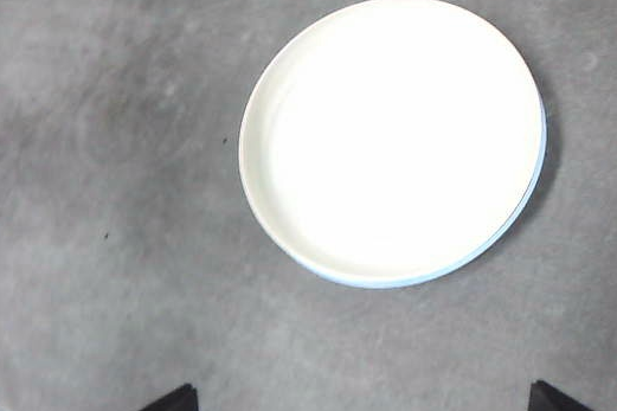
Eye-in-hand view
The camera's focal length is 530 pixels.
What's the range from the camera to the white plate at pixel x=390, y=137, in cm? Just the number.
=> 38.7
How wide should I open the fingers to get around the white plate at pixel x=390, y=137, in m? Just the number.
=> 0.207
